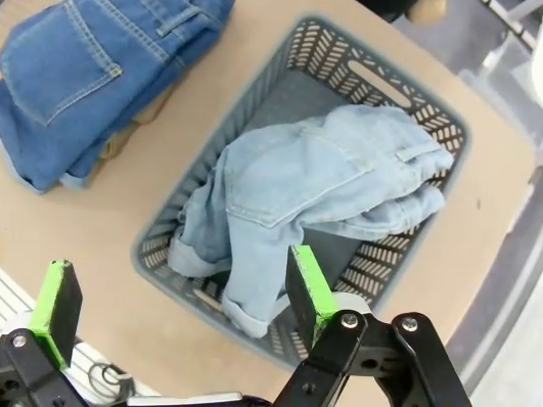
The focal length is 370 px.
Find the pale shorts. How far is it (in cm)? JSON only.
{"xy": [319, 177], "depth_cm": 30.0}
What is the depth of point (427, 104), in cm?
35.3
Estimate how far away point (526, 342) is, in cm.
112.8
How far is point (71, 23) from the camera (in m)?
0.376
